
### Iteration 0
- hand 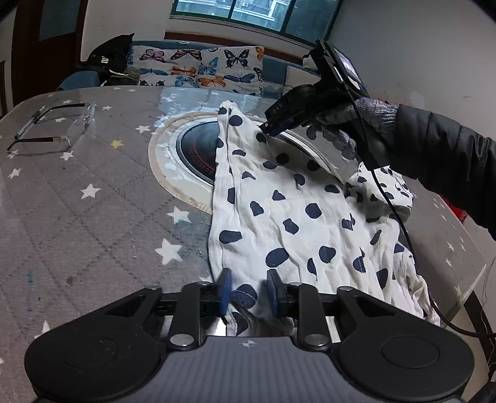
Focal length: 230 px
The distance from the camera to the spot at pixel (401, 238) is 28.7 centimetres.
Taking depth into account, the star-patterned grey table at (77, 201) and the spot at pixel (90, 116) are 22.3 centimetres apart.
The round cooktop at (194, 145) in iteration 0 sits 31.3 centimetres from the camera.
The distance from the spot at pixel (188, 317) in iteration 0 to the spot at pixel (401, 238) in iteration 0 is 32.5 centimetres.

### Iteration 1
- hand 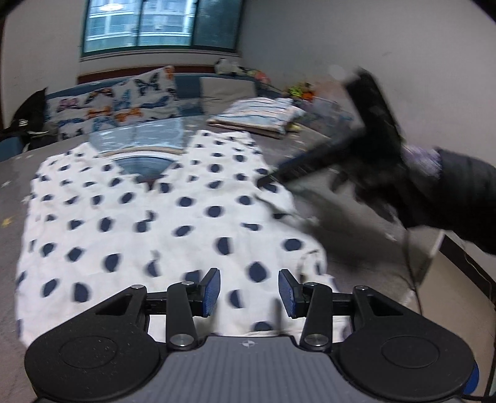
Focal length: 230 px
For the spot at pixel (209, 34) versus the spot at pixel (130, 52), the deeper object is the spot at pixel (209, 34).
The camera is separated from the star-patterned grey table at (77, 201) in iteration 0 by 18.6 centimetres.

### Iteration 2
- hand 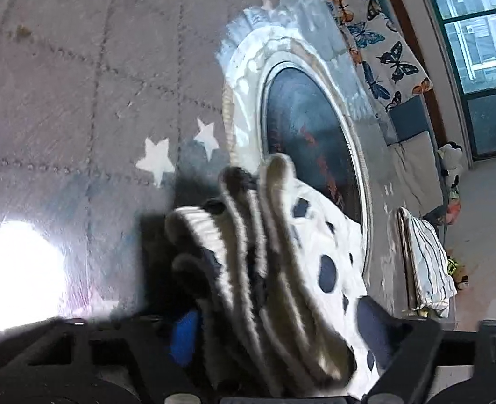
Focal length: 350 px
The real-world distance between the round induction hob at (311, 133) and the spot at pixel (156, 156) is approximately 22.3 centimetres.
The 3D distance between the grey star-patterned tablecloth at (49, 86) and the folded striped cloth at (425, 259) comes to 69.5 centimetres.
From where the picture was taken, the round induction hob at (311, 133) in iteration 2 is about 36.1 centimetres away.

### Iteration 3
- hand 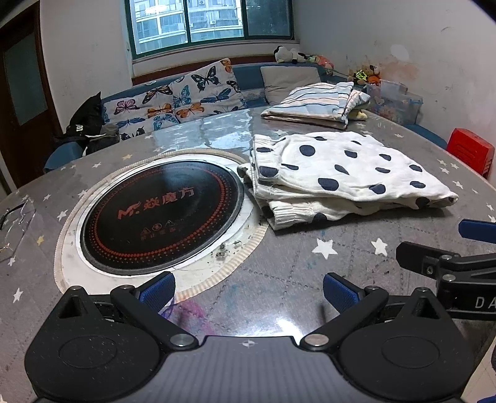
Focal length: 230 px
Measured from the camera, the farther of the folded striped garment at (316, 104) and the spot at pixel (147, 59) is the spot at pixel (147, 59).
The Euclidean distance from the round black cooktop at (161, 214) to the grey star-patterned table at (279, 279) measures 17.3 centimetres.
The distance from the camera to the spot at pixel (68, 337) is 4.7 centimetres.
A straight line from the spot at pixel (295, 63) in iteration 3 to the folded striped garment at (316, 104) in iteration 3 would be 200.4 centimetres long.
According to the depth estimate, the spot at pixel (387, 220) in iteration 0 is 27.2 centimetres from the camera.
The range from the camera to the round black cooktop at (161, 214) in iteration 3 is 28.0 centimetres.
